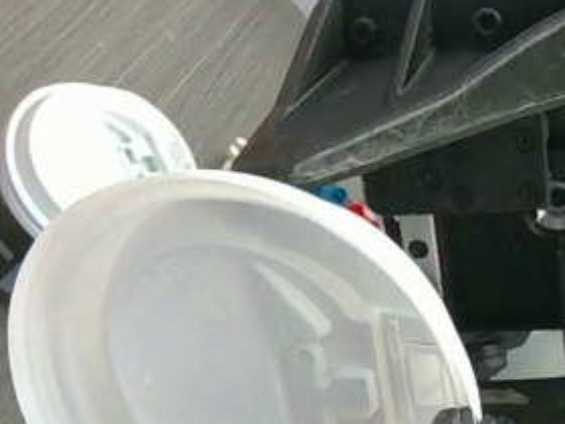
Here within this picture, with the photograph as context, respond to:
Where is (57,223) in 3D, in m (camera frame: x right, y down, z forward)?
(-0.037, 0.003, 0.163)

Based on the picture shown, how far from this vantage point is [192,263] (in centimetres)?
15.7

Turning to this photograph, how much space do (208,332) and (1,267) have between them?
291 millimetres

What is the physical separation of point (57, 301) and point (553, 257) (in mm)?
136

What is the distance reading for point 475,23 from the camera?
0.208 metres

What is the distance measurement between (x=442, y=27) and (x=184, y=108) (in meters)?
0.416

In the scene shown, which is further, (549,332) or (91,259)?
(549,332)

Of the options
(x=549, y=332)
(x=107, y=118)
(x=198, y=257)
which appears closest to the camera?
(x=198, y=257)

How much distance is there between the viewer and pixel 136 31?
0.621m

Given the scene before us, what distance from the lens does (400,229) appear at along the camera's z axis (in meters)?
0.242

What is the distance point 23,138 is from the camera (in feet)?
1.305

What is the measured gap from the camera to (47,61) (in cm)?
56.2

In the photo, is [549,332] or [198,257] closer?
[198,257]

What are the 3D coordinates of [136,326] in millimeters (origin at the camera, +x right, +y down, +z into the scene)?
(-26, 21, 167)

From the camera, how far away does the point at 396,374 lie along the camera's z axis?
144 millimetres

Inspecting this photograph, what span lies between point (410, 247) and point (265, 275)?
0.103 meters

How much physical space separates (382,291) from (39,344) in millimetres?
69

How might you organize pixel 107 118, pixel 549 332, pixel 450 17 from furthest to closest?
pixel 107 118, pixel 549 332, pixel 450 17

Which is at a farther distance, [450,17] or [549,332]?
[549,332]

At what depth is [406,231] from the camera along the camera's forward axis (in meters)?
0.242

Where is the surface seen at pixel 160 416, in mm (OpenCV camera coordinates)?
(-22, 39, 171)

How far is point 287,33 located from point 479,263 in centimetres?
51.0

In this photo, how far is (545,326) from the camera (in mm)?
241
